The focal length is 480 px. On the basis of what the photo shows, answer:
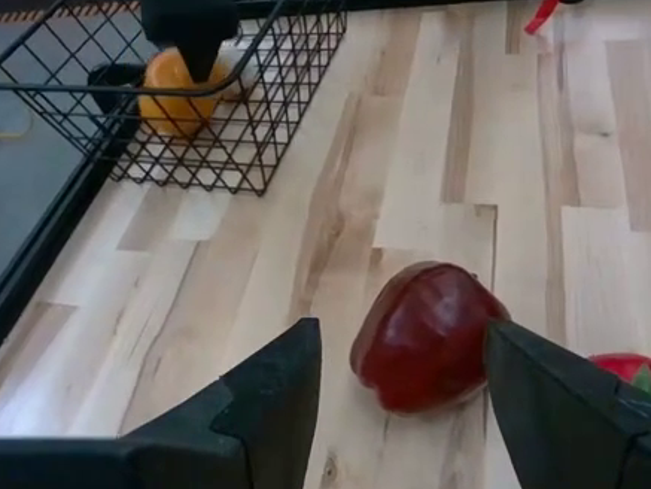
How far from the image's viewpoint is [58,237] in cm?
42.8

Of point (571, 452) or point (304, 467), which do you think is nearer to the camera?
point (571, 452)

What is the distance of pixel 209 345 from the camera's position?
0.337 m

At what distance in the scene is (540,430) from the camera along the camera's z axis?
0.250 feet

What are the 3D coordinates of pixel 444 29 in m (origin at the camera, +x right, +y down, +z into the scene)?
(0.123, -0.221, 0.489)

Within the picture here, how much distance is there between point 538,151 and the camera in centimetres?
36.7

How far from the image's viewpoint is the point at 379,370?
9.56 inches

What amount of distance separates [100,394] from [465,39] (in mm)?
442

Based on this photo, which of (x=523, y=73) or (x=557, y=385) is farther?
(x=523, y=73)

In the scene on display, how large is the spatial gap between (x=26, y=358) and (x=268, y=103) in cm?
29.7

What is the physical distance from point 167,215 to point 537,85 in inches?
13.35

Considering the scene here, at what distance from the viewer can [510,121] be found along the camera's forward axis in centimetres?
39.3

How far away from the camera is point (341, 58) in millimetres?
499

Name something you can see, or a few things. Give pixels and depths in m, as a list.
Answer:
- dark red fruit (426, 336): 0.229 m

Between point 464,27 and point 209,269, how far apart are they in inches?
13.68

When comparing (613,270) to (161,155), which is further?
(161,155)

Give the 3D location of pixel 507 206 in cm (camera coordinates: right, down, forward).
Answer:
(13.3, -2.8, 34.4)

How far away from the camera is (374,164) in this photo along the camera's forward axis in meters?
0.401
